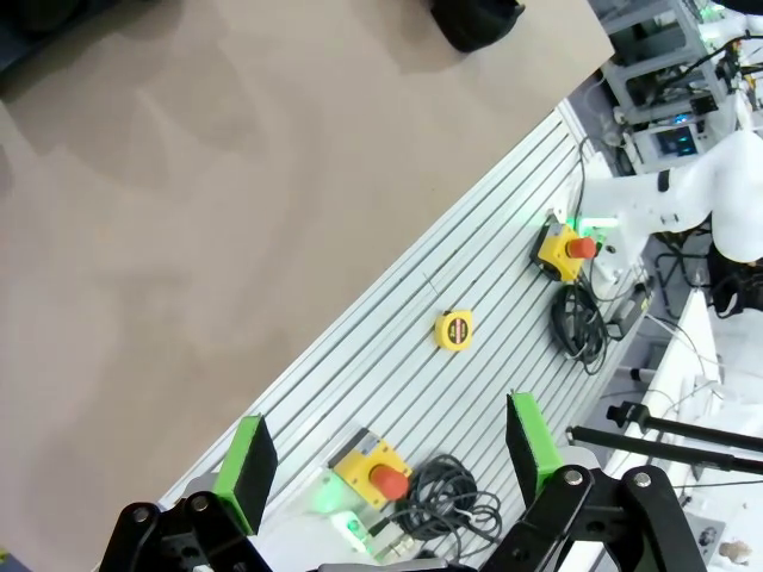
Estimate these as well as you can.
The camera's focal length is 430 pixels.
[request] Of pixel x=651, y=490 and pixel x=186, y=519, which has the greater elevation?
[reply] pixel x=651, y=490
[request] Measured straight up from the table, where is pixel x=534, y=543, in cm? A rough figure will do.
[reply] about 34 cm
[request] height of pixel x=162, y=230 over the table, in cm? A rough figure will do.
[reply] about 0 cm
